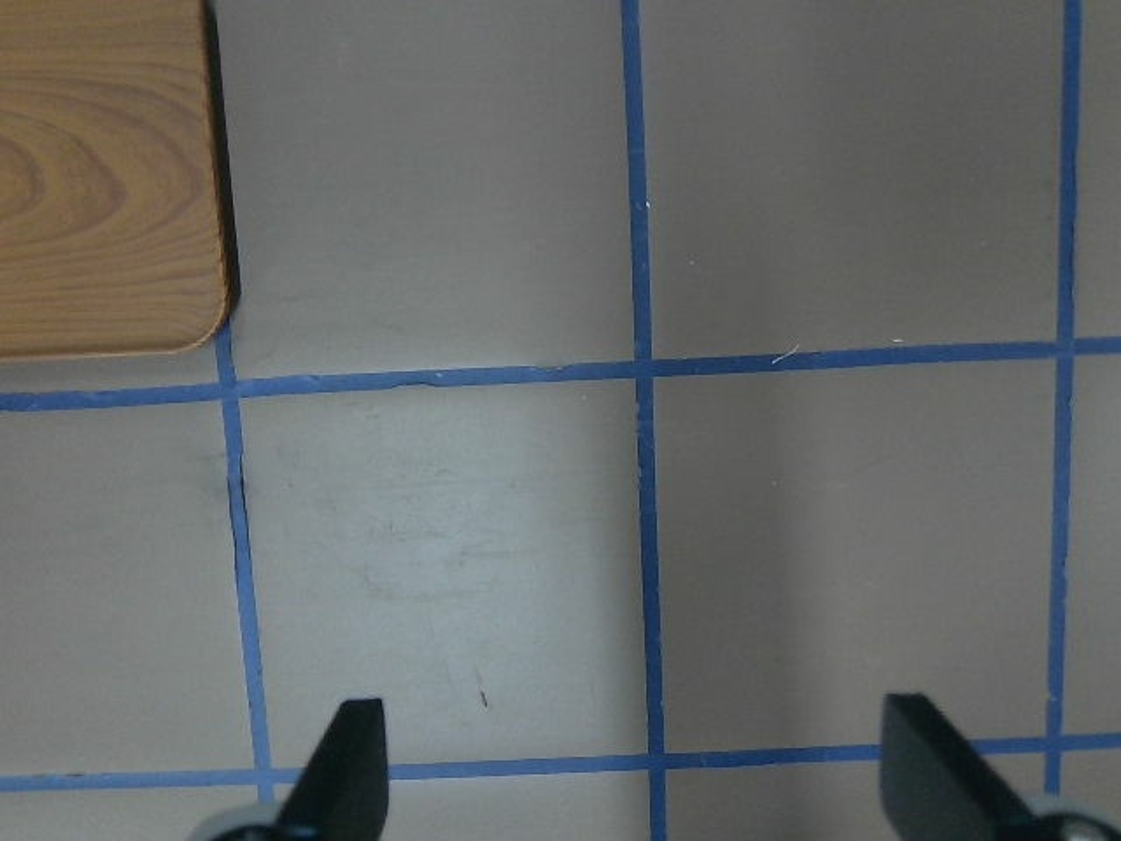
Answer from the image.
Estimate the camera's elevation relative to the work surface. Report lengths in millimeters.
466
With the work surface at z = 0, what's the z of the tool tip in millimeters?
313
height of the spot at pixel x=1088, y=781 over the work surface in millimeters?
0
